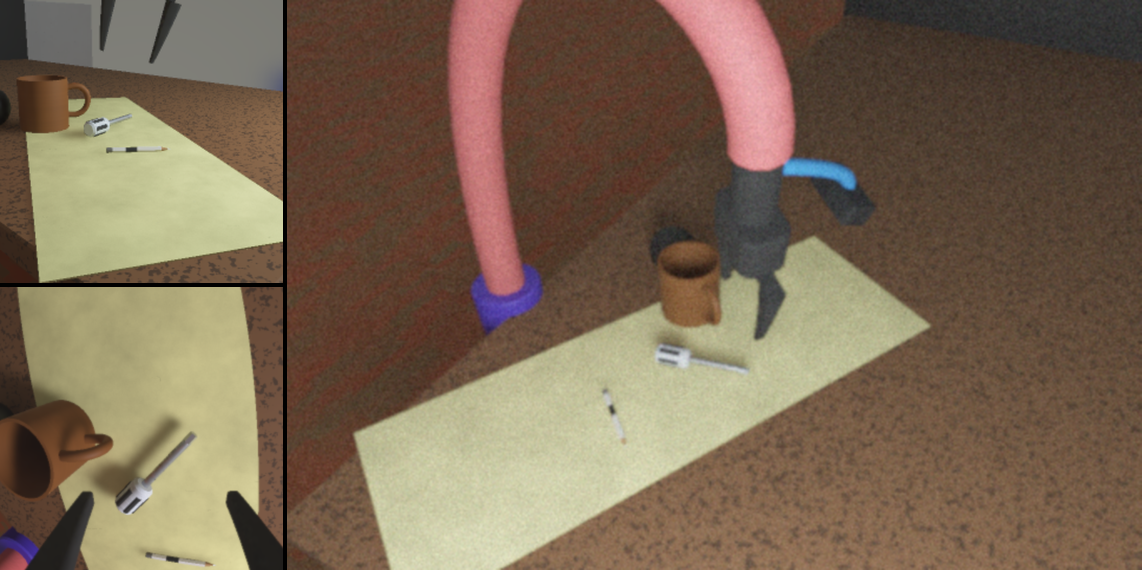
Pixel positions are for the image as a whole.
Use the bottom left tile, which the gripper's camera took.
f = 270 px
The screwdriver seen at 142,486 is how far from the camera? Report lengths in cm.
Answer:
25.5
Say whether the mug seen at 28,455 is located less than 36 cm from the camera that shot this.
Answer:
Yes.
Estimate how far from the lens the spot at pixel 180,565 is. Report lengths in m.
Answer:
0.294
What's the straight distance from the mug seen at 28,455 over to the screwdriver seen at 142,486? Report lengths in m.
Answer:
0.130
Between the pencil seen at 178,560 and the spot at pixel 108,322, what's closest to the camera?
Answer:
spot at pixel 108,322
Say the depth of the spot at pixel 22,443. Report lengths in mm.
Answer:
269
